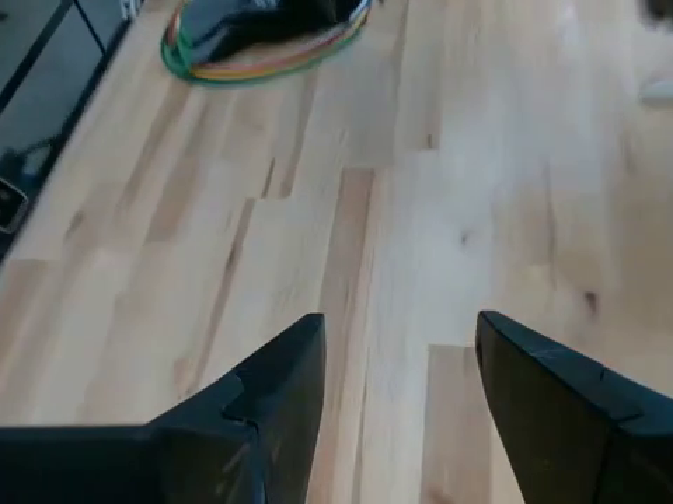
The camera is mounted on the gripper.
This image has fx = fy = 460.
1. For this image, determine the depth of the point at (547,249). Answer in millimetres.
Estimated at 339mm.
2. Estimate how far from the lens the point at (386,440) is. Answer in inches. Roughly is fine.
It's 12in away.
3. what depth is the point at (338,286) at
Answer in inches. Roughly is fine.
Approximately 14in.
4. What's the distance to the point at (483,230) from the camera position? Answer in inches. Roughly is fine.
14in.
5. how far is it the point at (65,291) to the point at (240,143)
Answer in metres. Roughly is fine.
Approximately 0.21m.
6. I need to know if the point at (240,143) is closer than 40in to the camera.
Yes
